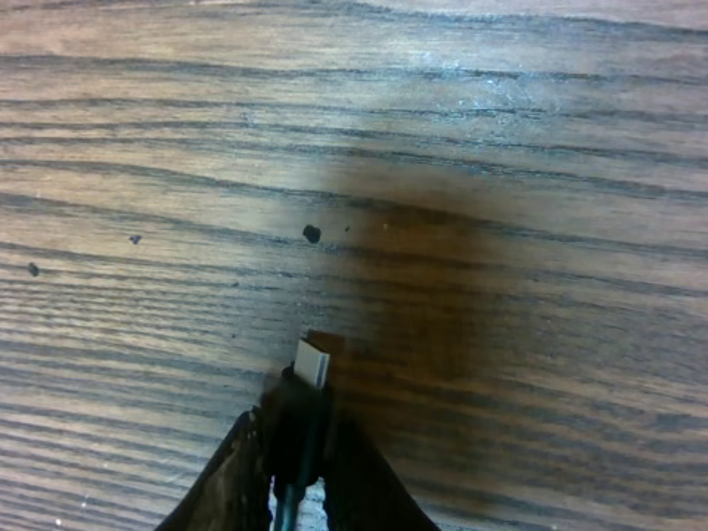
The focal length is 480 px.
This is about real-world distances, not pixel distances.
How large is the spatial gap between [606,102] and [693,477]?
0.226 ft

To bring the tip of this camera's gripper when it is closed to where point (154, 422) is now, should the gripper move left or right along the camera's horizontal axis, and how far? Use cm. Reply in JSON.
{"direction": "left", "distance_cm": 3.6}

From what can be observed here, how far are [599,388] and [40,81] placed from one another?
128 millimetres

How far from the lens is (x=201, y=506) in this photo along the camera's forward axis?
58 mm

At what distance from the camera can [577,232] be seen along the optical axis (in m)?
0.089

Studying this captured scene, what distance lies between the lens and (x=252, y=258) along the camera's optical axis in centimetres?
9.6

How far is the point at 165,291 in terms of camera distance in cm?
9.9

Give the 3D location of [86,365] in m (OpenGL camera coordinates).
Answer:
(-0.061, -0.023, -0.103)

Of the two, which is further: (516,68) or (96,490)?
(96,490)

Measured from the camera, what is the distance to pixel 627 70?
3.31 inches

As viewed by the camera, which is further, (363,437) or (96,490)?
(96,490)

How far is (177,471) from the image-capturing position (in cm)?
10.4

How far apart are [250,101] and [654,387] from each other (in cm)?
9.2

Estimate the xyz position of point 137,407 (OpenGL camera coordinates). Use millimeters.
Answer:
(-49, -32, -103)

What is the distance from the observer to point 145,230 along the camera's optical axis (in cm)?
9.8

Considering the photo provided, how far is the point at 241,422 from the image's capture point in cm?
8.5

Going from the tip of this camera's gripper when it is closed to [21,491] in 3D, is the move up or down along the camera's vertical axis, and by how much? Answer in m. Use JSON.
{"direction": "down", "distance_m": 0.021}

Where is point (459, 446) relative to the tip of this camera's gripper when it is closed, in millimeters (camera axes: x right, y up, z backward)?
(29, -1, -2)

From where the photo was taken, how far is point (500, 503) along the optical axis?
9.7 centimetres

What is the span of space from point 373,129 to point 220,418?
0.223ft

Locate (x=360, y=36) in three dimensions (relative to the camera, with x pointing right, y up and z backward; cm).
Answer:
(0.1, 4.2, -8.8)

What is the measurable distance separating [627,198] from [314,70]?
60 mm

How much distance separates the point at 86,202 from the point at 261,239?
1.59 inches

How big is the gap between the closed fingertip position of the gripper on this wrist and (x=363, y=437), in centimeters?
1.8
